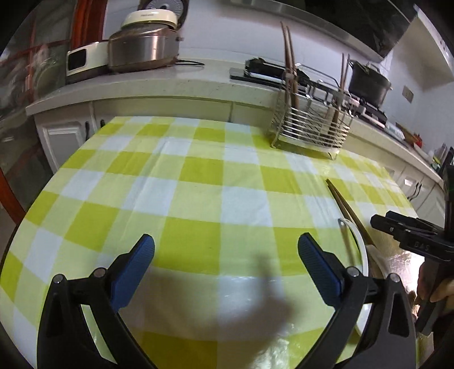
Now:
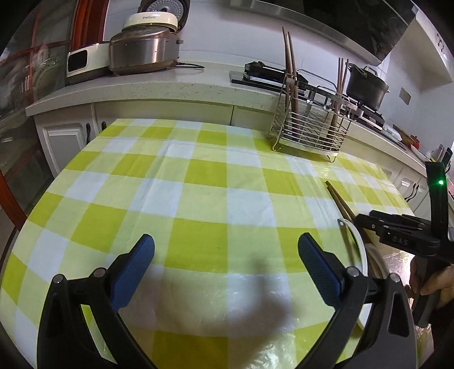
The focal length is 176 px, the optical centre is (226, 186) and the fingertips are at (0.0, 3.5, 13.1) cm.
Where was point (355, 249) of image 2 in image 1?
[355, 250]
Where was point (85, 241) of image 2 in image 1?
[78, 240]
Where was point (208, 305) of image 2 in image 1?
[200, 307]
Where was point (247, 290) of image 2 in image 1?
[241, 292]
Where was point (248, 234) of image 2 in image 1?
[242, 233]
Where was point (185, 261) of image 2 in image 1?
[176, 261]
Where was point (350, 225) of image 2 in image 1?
[350, 225]
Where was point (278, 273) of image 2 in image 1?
[273, 275]
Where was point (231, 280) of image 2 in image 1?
[223, 281]
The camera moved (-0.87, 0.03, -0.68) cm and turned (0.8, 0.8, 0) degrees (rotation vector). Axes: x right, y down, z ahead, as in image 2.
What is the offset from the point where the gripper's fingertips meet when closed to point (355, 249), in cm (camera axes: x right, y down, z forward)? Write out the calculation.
In image 1: (355, 250)
Lens distortion: too large to triangulate
Estimated depth ≈ 17.4 cm
Right of the camera ≈ 16.9 cm
Down from the camera ≈ 8.3 cm
From the fingertips = (right, down, depth) - fingertips = (16.9, 8.3, 17.4) - (0.0, 3.5, 13.1) = (16.9, 4.8, 4.3) cm
Would the fingertips close on that exact spot? no
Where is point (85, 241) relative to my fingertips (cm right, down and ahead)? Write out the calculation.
In image 1: (78, 240)
Lens distortion: too large to triangulate
Estimated depth ≈ 13.0 cm
Right of the camera ≈ -14.5 cm
Down from the camera ≈ 5.6 cm
From the fingertips = (right, down, depth) - fingertips = (-14.5, 5.6, 13.0) - (0.0, 3.5, 13.1) = (-14.5, 2.1, -0.1) cm
Would the fingertips close on that exact spot? no
